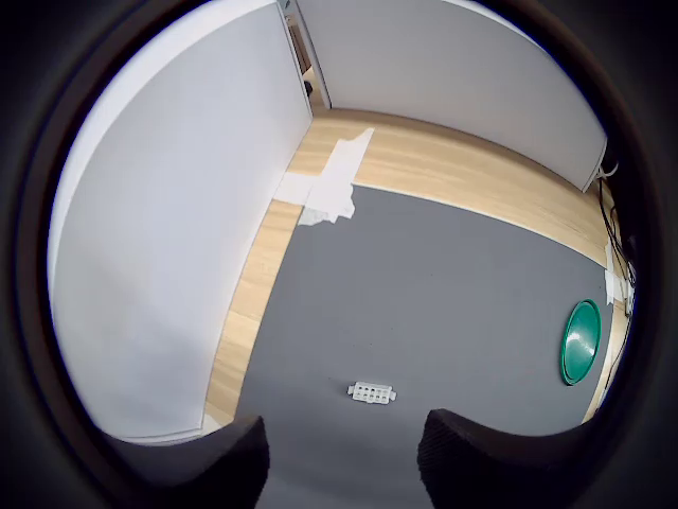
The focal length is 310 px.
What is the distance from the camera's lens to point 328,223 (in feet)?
0.790

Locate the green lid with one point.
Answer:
[582, 341]

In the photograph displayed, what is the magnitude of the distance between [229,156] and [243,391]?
6.94 inches

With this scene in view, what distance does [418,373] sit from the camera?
7.45 inches

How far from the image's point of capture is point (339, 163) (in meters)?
0.261

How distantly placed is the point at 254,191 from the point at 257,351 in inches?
4.95

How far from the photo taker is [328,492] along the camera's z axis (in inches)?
6.27

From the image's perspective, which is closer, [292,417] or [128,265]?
[128,265]

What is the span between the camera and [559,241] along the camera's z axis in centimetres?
20.0

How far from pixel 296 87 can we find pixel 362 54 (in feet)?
0.242

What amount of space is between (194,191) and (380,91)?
199 mm

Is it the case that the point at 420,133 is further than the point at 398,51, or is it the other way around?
the point at 420,133

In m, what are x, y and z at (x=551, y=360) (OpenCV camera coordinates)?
(0.178, 0.083, 0.166)

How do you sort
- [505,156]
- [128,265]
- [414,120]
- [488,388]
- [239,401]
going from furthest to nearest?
[414,120]
[505,156]
[239,401]
[488,388]
[128,265]

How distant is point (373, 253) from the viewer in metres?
0.226

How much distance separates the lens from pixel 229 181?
0.623ft

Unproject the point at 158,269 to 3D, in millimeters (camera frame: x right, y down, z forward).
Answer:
(-105, 4, 138)

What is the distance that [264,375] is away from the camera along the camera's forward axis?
0.205 m

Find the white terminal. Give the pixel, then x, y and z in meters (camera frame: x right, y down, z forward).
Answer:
(373,393), at (0.020, 0.082, 0.172)
